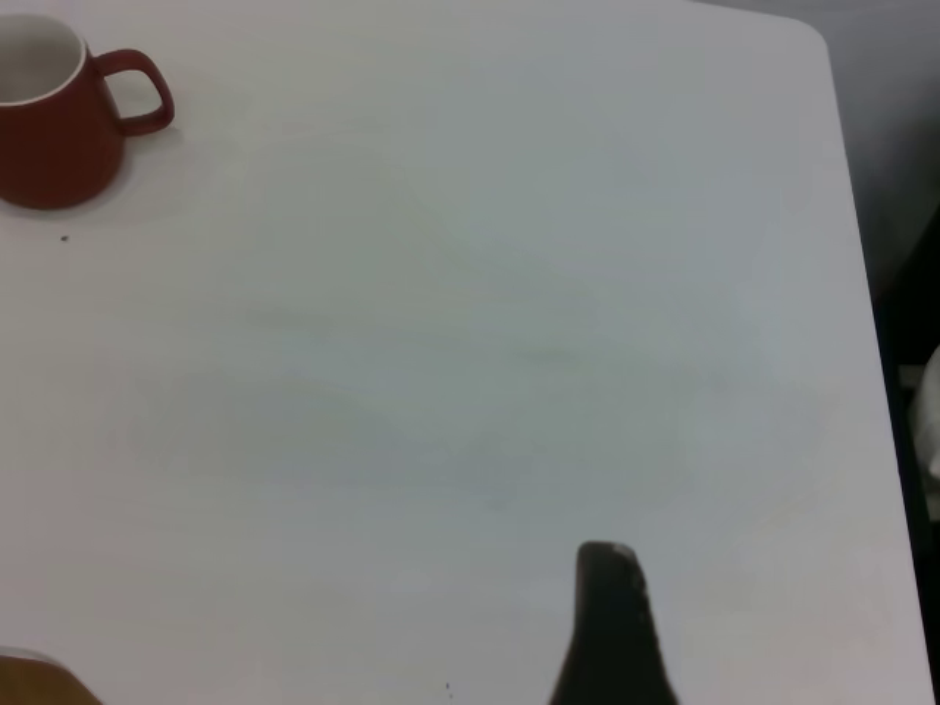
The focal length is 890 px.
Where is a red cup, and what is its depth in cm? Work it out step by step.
Pixel: (52, 131)
Opposite edges: (87, 44), (87, 200)
Span in the image = 200 - 44 = 156 px
Actual span ≈ 9.1 cm
Distance = focal length · actual span / span in the image = 890 · 9.1 / 156 = 51.9 cm
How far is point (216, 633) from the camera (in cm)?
43.5
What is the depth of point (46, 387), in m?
0.49
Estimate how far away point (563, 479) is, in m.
0.49
